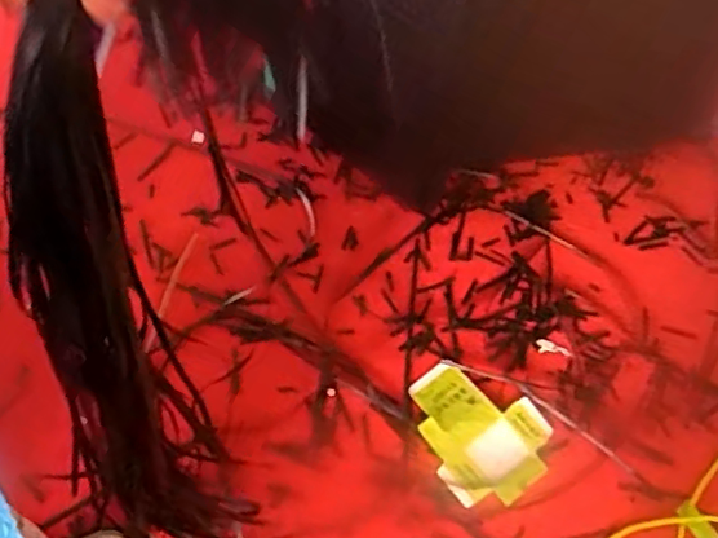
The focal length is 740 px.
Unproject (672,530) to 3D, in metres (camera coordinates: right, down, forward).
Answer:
(0.491, 0.410, 1.154)

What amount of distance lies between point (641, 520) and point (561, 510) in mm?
129

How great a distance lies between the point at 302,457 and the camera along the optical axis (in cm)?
118.6

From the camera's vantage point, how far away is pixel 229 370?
1.23 m

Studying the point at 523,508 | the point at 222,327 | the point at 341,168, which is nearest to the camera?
the point at 523,508

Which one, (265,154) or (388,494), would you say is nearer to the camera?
(388,494)

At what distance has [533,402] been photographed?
49.08 inches

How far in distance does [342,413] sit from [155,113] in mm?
729

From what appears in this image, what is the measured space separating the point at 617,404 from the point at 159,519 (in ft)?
2.52

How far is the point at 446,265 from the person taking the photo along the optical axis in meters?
1.39

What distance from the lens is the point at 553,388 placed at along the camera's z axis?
1.26 meters

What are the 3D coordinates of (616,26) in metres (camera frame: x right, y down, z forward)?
(0.481, -0.452, 1.374)

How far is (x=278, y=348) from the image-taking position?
1.26 metres

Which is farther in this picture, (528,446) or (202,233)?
(202,233)

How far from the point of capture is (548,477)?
3.899ft

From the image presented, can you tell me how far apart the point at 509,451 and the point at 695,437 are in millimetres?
327

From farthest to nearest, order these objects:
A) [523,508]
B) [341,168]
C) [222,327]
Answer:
[341,168]
[222,327]
[523,508]

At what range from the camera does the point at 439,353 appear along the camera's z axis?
4.241 ft

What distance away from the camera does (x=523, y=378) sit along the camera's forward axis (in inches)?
49.90

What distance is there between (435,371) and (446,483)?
18.9 centimetres

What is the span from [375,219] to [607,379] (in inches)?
20.35

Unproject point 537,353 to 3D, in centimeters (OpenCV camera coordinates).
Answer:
(31.5, 14.9, 129.6)
